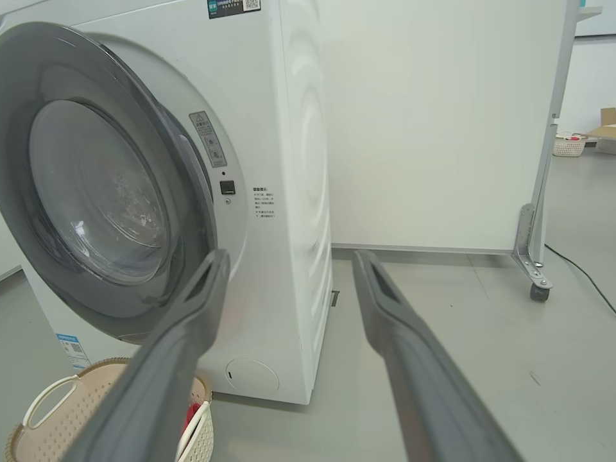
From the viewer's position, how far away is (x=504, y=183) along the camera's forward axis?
908 mm

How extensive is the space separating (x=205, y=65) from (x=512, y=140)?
0.788 metres

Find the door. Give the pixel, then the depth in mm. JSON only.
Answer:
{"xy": [79, 192], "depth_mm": 501}

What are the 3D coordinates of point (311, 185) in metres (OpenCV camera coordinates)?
(0.005, -0.089, 0.625)

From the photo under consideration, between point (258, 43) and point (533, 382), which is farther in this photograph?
point (533, 382)

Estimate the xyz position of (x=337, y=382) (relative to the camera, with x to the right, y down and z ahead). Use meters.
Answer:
(0.064, 0.332, 0.673)

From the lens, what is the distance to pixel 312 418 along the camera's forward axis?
592 millimetres

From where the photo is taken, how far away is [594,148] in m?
2.552

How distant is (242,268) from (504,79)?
76.6 centimetres

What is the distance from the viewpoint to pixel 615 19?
97.08 inches

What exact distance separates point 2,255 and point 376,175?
1.439 meters

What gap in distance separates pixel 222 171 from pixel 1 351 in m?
0.954

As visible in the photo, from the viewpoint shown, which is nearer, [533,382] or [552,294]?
[533,382]

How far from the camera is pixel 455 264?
1096mm

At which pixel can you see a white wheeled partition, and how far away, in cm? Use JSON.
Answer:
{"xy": [535, 257], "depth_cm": 98.7}

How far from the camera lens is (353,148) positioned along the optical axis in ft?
3.116

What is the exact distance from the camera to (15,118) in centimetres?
41.1

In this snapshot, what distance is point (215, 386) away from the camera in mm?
613

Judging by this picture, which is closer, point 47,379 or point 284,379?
point 284,379
